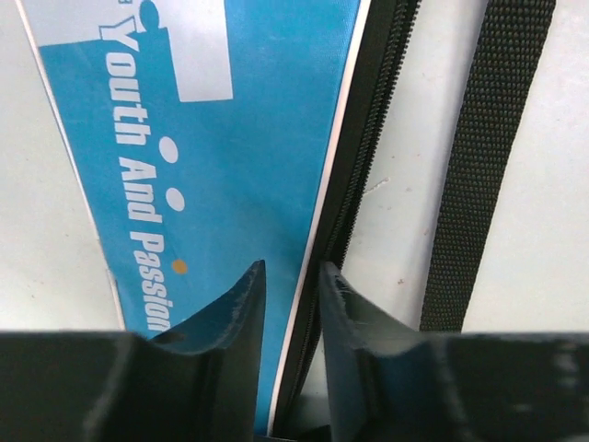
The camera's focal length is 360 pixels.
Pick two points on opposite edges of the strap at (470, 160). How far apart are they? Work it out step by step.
Real size ≈ 1.8 cm
Opposite edges: (451, 155), (504, 169)
Apparent size = √((504 - 451)² + (169 - 155)²) = 55 px
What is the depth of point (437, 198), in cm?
13.3
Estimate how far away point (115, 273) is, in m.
0.206
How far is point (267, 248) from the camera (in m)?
0.160
